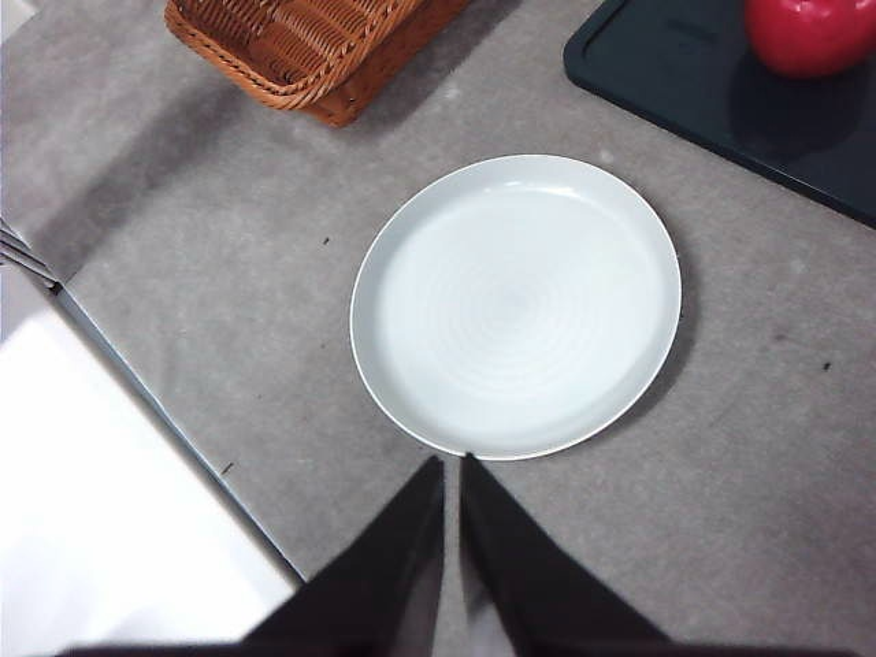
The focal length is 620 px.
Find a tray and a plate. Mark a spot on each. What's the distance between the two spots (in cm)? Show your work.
Tray: at (685, 82), depth ≈ 37.9 cm
Plate: at (516, 305), depth ≈ 35.5 cm
Difference in the image plane ≈ 17.3 cm
Depth difference = 37.9 - 35.5 = 2.4 cm
Distance = sqrt(difference in the image plane^2 + depth difference^2) = sqrt(17.3^2 + 2.4^2) = 17.5 cm
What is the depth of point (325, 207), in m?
0.429
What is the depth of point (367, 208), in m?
0.418
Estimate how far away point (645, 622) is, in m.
0.070
